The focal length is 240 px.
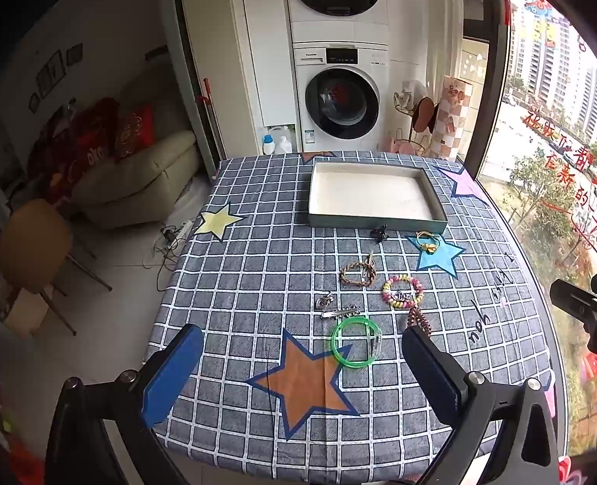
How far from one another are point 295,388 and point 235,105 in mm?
1338

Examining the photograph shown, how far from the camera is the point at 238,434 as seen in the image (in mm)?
239

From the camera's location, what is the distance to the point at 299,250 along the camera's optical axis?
44.3cm

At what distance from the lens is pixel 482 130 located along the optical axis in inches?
37.37

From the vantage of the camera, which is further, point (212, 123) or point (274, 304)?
point (212, 123)

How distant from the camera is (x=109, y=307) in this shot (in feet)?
3.33

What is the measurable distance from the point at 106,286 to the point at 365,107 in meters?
1.90

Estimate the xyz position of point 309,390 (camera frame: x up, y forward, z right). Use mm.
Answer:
(-201, 279, 15)

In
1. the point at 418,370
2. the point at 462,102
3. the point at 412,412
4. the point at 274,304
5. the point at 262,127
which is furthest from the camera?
the point at 262,127

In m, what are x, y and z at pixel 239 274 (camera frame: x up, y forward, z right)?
(-0.058, 0.420, -0.107)

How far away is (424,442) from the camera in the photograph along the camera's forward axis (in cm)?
20.0

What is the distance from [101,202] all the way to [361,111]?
1.72m

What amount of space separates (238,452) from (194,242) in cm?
41.4

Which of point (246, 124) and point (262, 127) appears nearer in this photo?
point (246, 124)

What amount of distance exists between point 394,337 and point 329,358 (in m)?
0.10

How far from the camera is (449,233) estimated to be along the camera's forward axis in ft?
1.44

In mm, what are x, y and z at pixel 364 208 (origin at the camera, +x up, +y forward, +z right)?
(74, 499, 142)

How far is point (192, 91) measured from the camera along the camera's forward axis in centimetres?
106.2

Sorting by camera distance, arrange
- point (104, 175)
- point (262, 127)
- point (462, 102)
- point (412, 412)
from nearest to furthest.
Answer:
point (412, 412), point (462, 102), point (104, 175), point (262, 127)

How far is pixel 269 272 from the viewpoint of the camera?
41.7cm

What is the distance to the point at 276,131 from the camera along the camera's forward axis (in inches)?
62.52

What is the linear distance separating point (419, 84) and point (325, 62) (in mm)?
603

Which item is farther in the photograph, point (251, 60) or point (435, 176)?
point (251, 60)
